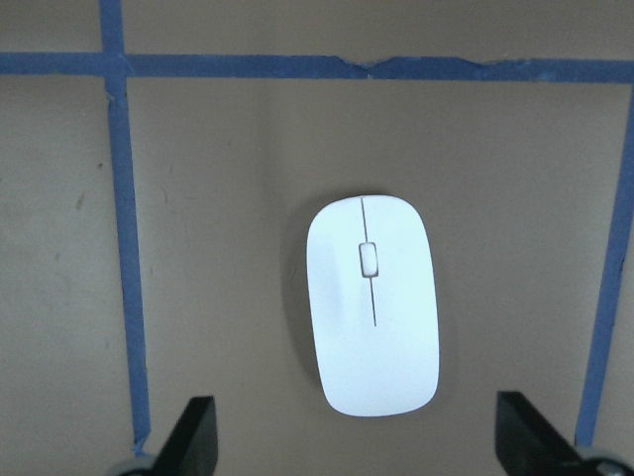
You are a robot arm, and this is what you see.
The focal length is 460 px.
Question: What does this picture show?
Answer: A white computer mouse lies on a grey-brown surface marked with strips of blue tape, with dark gripper fingers at the bottom edge.

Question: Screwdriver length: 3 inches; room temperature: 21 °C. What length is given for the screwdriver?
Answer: The screwdriver's length is given as 3 inches.

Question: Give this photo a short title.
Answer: White mouse between blue tape lines

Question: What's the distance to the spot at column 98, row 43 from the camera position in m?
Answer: The spot at column 98, row 43 appears at a camera distance of 0.210 m.

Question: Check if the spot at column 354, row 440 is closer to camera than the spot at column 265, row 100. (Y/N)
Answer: N.

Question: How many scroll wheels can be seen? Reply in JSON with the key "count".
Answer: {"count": 1}

